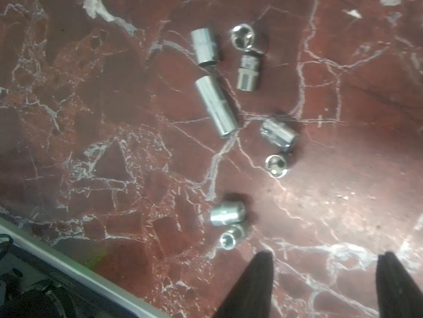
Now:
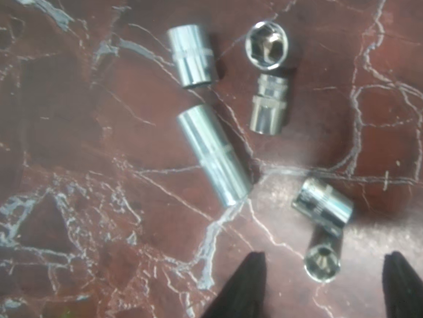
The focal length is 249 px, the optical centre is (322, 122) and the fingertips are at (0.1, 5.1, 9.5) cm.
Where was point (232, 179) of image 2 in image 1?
[224, 119]
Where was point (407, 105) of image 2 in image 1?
[330, 72]
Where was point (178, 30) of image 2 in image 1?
[196, 31]
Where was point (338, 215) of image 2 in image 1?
[285, 138]
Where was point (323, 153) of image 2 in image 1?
[282, 105]
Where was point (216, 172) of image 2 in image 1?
[215, 115]
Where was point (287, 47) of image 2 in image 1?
[254, 37]
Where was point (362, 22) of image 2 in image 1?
[302, 24]
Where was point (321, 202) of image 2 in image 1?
[276, 129]
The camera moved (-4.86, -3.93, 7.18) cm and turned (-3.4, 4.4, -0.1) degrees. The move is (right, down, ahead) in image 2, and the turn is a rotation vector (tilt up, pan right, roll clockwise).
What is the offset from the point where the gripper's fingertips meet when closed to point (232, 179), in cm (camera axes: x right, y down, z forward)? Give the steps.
In image 1: (224, 119)
Lens distortion: small
Corrected for the turn = (224, 119) rotated by (3.4, -4.4, 0.1) degrees = (201, 104)
Parallax in y = 104 - 179 = -75 px
Pixels from centre = 104 - 122 = -18 px
Depth = (focal length * move down - pixels from centre * move ahead) / parallax = (249 * (-3.93) - (-18) * 7.18) / (-75) = (-978.57 - (-129.24)) / (-75) = -849.33 / (-75) = 11.3 cm
Right of the camera: about -4.1 cm
Down from the camera: about 2.4 cm
From the fingertips = (right, down, depth) - fingertips = (-4.1, 2.4, 11.3) - (0.1, 5.1, 9.5) = (-4.2, -2.7, 1.8) cm
Between the fingers? no
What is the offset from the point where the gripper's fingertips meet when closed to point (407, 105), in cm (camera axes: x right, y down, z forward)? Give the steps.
In image 1: (330, 72)
Lens distortion: small
Corrected for the turn = (330, 72) rotated by (3.4, -4.4, 0.1) degrees = (311, 56)
Parallax in x = 311 - 407 = -96 px
Pixels from centre = 311 - 322 = -11 px
Depth = (focal length * move right - pixels from centre * move ahead) / parallax = (249 * (-4.86) - (-11) * 7.18) / (-96) = (-1210.14 - (-78.98)) / (-96) = -1131.16 / (-96) = 11.8 cm
Right of the camera = (x - centre x) * depth / focal length = (407 - 322) * 11.8 / 249 = 4.0 cm
Down from the camera = (y - centre y) * depth / focal length = (105 - 122) * 11.8 / 249 = -0.8 cm
From the fingertips = (right, down, depth) - fingertips = (4.0, -0.8, 11.8) - (0.1, 5.1, 9.5) = (3.9, -5.9, 2.3) cm
Between the fingers? no
